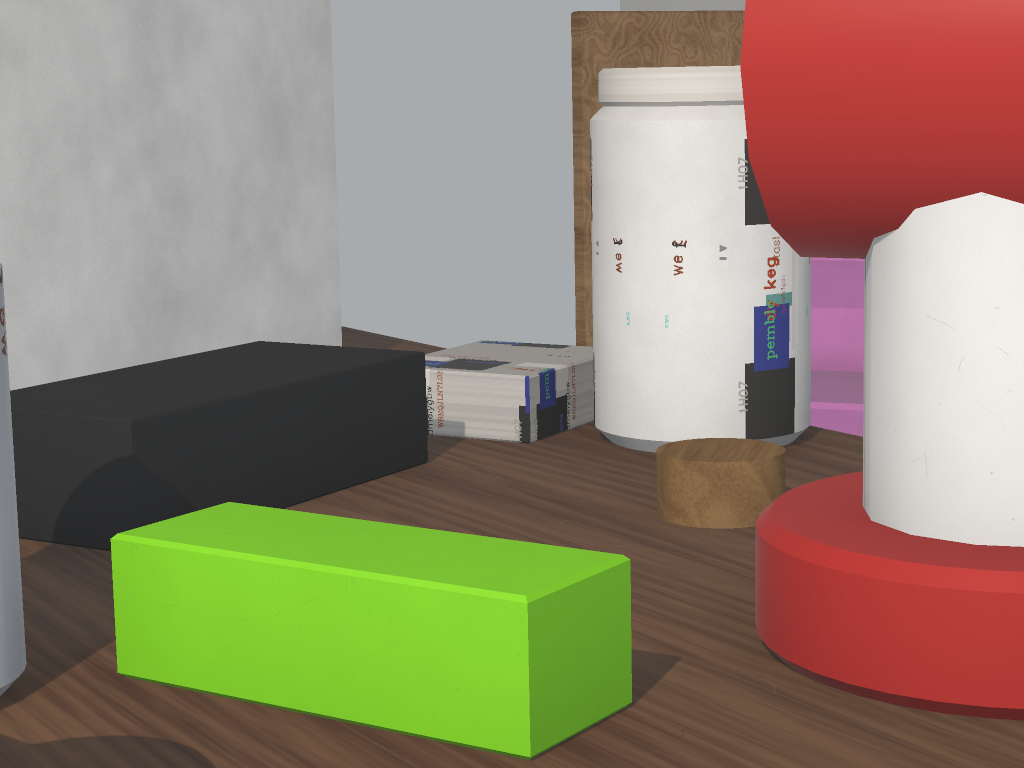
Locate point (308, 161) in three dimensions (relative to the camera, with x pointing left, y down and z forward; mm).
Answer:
(98, -107, 957)

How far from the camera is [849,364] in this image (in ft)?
9.078

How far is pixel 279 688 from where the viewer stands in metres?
0.472

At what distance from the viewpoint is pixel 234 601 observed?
0.476 m

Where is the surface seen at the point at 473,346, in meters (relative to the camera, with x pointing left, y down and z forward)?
(0.017, -0.017, 0.890)

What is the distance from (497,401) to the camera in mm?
809

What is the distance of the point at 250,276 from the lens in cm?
91.3

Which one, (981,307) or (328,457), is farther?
(328,457)

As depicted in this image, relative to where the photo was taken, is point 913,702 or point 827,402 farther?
point 827,402

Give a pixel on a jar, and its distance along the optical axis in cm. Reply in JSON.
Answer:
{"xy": [690, 269], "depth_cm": 75.8}

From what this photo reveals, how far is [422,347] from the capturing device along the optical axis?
3.587 ft

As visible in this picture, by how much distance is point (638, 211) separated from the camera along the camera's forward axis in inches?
30.06

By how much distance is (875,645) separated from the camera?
18.33 inches

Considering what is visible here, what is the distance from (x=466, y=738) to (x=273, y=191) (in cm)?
52.4

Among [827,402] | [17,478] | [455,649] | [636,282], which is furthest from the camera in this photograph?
[827,402]

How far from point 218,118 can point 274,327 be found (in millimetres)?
107

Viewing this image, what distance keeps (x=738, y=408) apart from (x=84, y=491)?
26.0cm

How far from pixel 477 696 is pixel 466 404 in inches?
15.04
